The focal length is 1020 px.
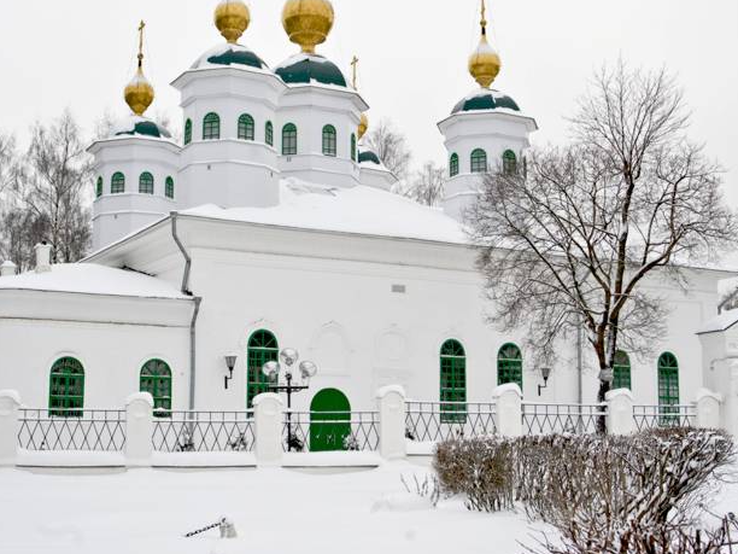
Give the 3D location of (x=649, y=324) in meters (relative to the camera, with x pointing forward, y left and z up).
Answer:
(21.86, -5.99, -1.00)

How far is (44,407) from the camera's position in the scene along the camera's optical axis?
19.0m

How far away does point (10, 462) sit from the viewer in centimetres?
1458

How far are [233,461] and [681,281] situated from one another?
15.2m

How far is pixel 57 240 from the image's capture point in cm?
3217

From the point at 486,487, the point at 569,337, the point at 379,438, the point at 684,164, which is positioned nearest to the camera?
the point at 486,487

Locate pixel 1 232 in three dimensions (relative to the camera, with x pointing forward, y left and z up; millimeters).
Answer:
(31347, 11375, 1386)

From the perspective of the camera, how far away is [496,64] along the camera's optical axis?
29.5m

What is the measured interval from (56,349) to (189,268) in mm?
3073

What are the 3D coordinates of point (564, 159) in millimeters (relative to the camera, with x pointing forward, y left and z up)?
(21470, -4147, 2480)

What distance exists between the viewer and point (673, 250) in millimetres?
20524

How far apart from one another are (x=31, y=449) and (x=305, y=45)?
14.2 meters

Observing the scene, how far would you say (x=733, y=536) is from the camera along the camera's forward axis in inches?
358

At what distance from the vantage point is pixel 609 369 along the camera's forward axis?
66.3 ft

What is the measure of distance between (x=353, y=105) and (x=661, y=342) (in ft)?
32.7

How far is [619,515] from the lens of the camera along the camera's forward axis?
19.5ft

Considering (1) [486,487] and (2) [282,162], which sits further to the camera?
(2) [282,162]

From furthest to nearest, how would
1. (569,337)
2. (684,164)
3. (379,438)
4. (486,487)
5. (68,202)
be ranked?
(68,202) → (569,337) → (684,164) → (379,438) → (486,487)

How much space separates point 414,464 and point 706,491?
6260 mm

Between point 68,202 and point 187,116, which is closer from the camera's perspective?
point 187,116

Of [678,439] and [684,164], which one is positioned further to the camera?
[684,164]

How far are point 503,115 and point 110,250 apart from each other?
456 inches

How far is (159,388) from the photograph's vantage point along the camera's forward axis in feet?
66.1
